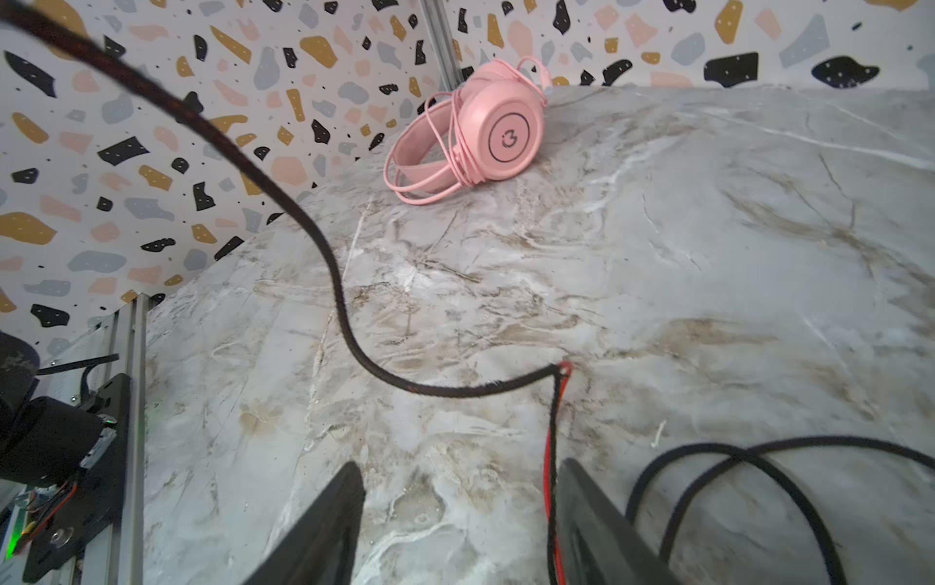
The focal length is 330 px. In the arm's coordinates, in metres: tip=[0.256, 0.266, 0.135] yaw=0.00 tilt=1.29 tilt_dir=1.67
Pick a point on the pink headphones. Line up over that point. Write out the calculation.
Pink headphones: at (491, 116)
Going straight down, the gripper lands at: (527, 557)
Offset right in the picture ≈ 0.029 m (measured in the arm's xy plane; from this camera angle, the point appears left of the landing spot)
Offset up in the picture ≈ 0.341 m
Picture right, in the arm's axes = (cos(yaw), sin(yaw)) = (cos(0.00), sin(0.00)) = (1.000, 0.000)
Picture up, in the arm's axes = (-sin(yaw), cos(yaw)) = (0.000, 1.000)
Move = offset right × picture right + offset up × picture up = 0.029 × (1.000, 0.000) + 0.341 × (0.000, 1.000) = (0.029, 0.341) m
Target = tip + move = (0.256, 0.266) + (0.029, 0.341) = (0.285, 0.607) m
Length of the move = √(0.029² + 0.341²) = 0.342 m
Lined up before moving (within 0.02 m)? 0.342 ≥ 0.02, so no
